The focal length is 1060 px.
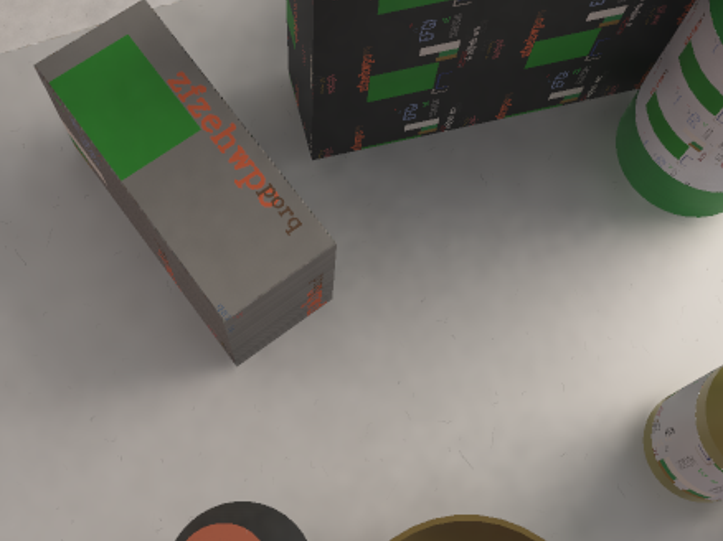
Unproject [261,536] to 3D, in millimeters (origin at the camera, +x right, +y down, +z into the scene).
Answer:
(-36, 97, 385)

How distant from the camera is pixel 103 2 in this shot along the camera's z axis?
1510 millimetres

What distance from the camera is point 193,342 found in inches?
22.96

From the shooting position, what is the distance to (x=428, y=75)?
1.806ft

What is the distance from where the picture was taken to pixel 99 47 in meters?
0.525

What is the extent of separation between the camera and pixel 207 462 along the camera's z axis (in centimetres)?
56.4

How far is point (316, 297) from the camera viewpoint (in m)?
0.565

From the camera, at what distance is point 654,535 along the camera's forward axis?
0.564 m

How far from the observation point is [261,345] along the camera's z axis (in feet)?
1.888
